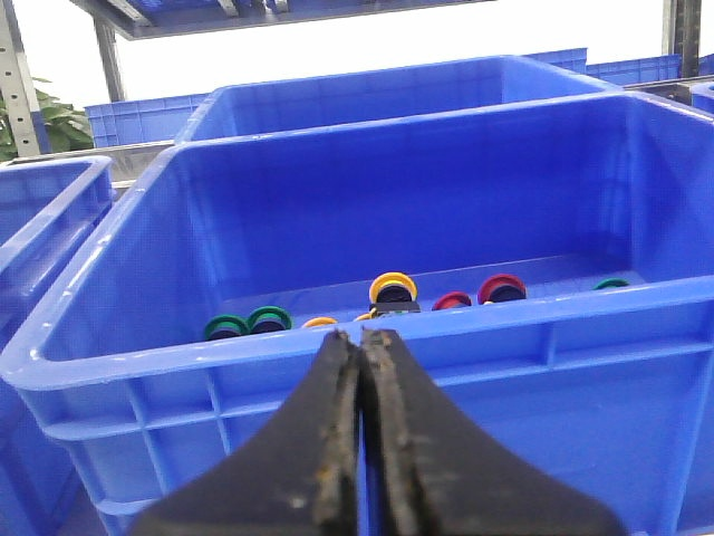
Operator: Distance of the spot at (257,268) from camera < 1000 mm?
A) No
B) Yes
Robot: B
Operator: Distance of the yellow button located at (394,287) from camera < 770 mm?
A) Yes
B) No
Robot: A
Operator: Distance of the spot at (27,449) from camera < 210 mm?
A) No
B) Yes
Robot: A
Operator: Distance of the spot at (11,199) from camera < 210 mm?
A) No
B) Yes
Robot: A
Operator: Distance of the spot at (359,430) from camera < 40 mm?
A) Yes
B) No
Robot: B
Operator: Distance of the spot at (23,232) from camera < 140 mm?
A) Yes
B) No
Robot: B
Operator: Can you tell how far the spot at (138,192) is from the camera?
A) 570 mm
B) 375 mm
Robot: B
